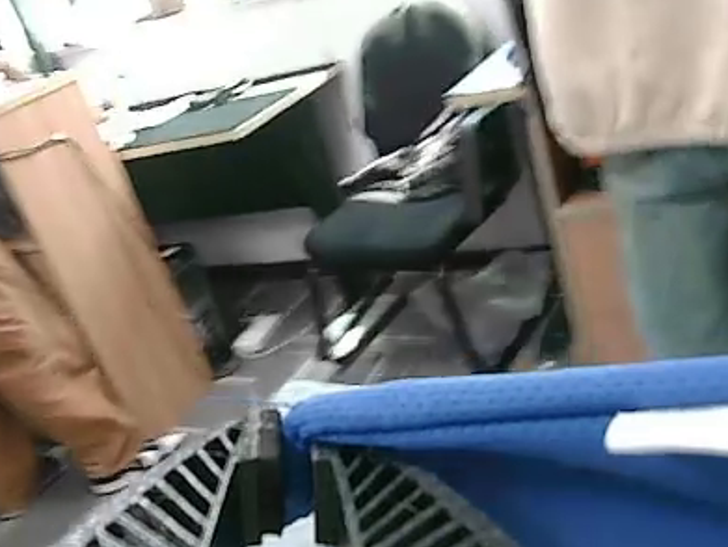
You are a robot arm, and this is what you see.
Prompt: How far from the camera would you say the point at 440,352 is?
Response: Looks like 223.6 cm.

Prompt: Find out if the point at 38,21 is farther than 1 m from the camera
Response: yep

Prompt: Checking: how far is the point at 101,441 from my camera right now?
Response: It's about 198.6 cm away.

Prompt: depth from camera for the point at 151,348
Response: It's about 219.3 cm away.

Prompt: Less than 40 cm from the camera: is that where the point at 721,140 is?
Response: nope

